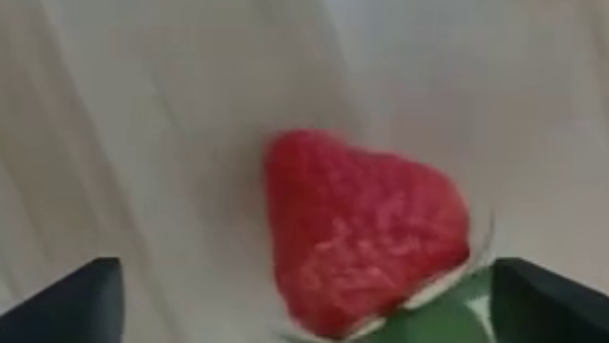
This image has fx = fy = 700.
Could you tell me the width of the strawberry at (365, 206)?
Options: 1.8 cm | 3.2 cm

3.2 cm

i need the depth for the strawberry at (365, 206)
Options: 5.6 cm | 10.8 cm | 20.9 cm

10.8 cm

